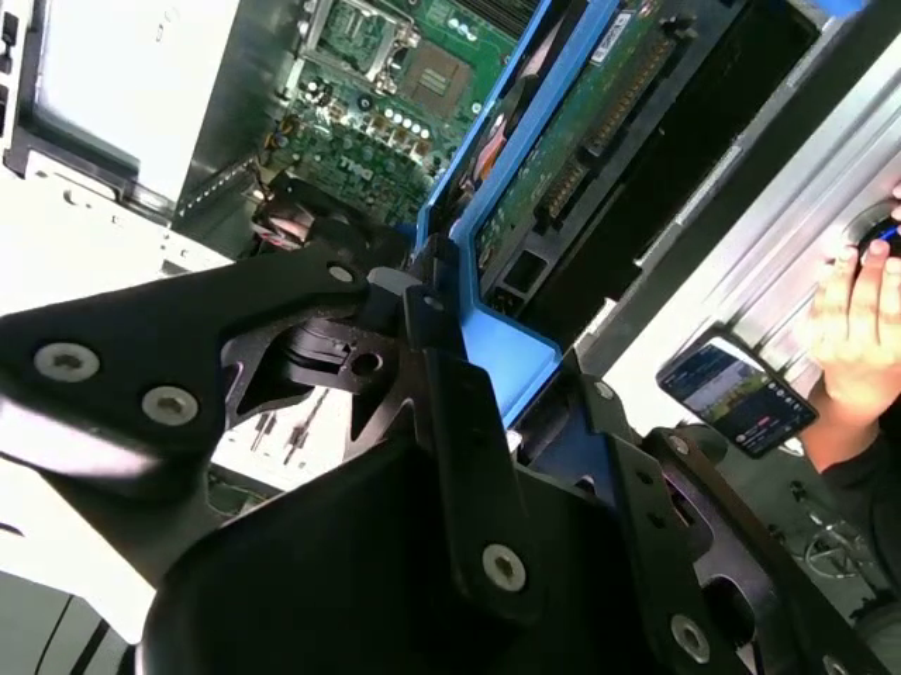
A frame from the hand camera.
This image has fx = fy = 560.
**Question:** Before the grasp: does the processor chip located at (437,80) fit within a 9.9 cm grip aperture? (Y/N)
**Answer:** Y

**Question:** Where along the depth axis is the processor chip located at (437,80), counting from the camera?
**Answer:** 39 cm

